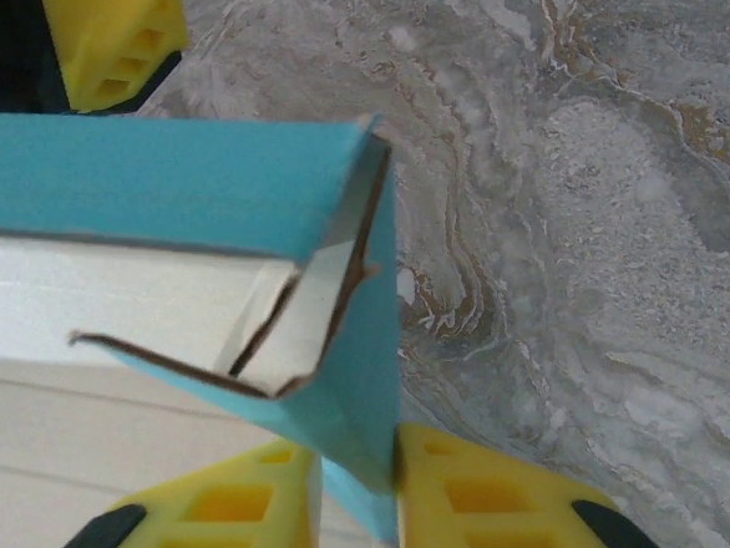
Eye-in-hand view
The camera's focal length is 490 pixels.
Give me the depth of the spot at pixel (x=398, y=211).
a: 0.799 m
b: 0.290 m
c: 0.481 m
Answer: b
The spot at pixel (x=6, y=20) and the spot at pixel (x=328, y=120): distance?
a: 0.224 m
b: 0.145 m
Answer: a
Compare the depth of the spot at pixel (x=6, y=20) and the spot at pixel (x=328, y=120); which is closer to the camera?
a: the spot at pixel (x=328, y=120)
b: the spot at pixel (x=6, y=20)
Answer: b
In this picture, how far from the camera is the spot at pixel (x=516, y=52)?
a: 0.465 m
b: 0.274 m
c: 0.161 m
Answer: b
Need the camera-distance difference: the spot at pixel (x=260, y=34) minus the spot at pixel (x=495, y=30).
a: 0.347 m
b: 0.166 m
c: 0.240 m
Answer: b
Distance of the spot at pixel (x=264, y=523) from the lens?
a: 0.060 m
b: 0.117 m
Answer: a
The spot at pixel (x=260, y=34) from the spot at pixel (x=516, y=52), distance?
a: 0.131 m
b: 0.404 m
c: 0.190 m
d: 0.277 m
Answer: d
